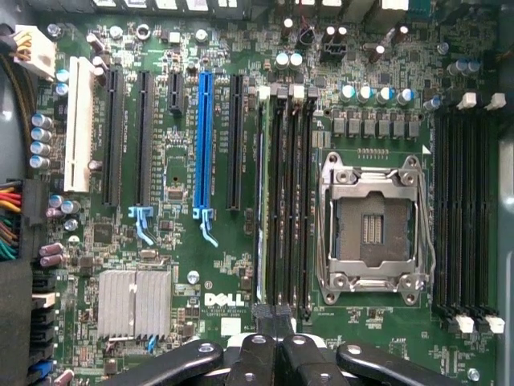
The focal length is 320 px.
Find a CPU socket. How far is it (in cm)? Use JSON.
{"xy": [373, 236], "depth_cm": 21.6}
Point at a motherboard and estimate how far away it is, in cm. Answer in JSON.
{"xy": [245, 164], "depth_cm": 21.7}
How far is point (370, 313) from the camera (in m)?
0.216
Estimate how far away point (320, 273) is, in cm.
21.3
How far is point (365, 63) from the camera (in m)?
0.221
